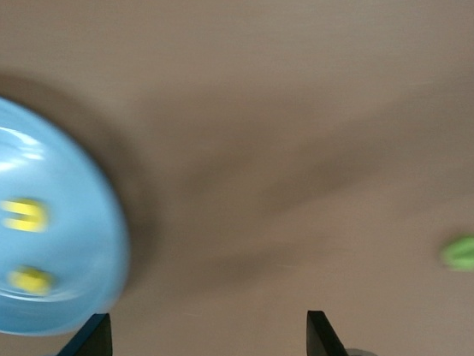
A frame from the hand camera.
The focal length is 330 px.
**Question:** image from the wrist: is it up or down to get on the blue plate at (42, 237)
Reply in plain English.
**Answer:** Up, in the camera frame.

**Question:** What is the lateral distance, with direction, from the gripper tips to the blue plate in mm? Reply in plain English.
**Answer:** It's 137 millimetres left.

**Question:** Along the approach direction, how far must the gripper still advance to reach the blue plate in mm? Reply in plain English.
**Answer:** About 94 millimetres.

